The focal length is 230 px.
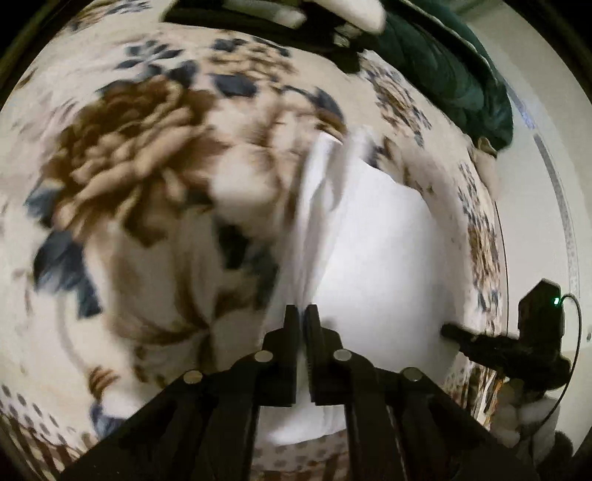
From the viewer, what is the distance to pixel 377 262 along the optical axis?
0.18 metres

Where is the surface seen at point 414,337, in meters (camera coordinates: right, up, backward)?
(0.110, -0.090, -0.187)

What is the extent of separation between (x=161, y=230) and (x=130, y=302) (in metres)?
0.05

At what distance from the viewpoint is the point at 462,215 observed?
0.37 metres

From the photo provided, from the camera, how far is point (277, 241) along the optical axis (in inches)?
6.45

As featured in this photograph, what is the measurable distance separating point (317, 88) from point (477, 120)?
2.041 feet

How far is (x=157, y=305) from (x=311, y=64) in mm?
323

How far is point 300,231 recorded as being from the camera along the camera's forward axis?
6.52 inches

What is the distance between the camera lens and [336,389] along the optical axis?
0.225 ft

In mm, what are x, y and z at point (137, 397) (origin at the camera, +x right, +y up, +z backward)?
(-102, -96, -91)

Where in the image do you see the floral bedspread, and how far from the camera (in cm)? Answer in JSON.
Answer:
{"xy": [141, 155], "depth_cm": 12.2}

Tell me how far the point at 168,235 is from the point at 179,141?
0.233 ft

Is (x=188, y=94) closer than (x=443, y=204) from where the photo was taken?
Yes

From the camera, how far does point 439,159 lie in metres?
0.36

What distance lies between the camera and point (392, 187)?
205mm

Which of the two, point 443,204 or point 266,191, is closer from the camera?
point 266,191

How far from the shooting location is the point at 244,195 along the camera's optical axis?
15.8 centimetres

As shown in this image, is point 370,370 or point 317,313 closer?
point 370,370

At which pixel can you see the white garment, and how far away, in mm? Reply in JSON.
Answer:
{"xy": [374, 237], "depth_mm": 184}
